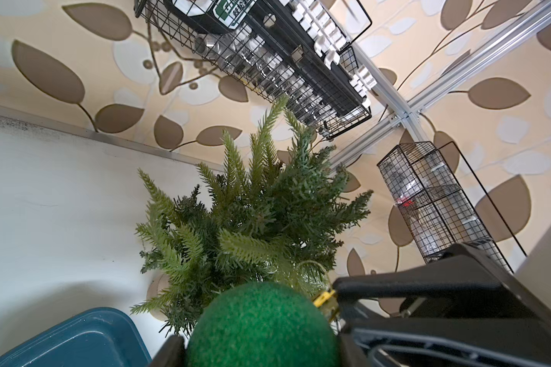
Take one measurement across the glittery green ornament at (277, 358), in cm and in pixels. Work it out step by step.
Physical size: about 4.7 cm
Opposite edges: (185, 358), (339, 358)
Apparent size = 339 - 185 = 154 px
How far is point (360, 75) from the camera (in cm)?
37.7
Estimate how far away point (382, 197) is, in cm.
79.1
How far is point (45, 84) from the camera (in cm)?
43.5
